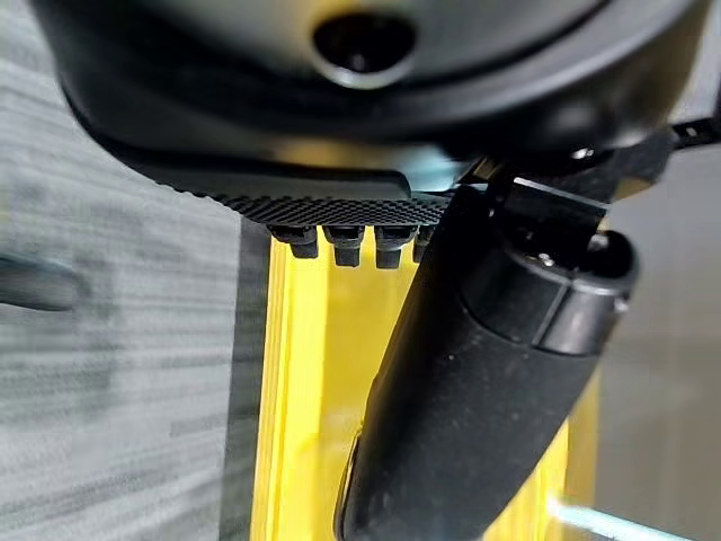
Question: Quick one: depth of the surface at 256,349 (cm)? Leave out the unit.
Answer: 73.0

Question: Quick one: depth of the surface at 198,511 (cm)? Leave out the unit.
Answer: 64.4

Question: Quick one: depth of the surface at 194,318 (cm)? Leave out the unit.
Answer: 62.8

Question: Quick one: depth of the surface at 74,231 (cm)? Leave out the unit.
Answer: 49.4

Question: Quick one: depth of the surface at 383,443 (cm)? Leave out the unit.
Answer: 9.1

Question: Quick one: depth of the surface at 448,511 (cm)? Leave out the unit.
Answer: 9.1

